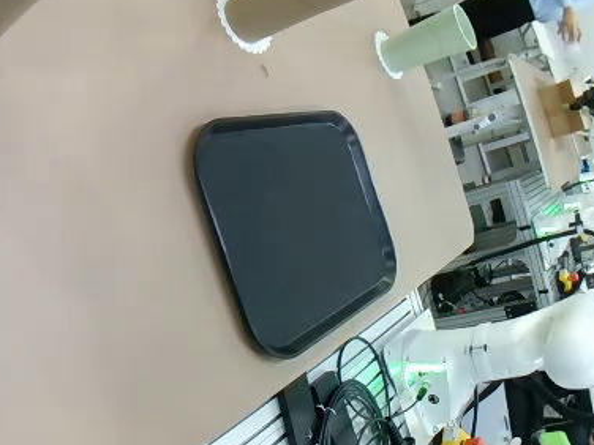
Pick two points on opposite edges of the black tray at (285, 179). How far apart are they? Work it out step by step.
Physical size ≈ 26.6 cm
Opposite edges: (264, 118), (333, 329)
Size in pixels = sqrt((333 - 264)^2 + (329 - 118)^2) = 222 px
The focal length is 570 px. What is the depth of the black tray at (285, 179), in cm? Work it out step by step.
Depth = focal length * physical size / size in pixels = 570 * 26.6 / 222 = 68.3 cm
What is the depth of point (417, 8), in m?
3.84
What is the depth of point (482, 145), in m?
2.83
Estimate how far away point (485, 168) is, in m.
2.89
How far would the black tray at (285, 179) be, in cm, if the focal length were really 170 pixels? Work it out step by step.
Depth = focal length * physical size / size in pixels = 170 * 26.6 / 222 = 20.4 cm
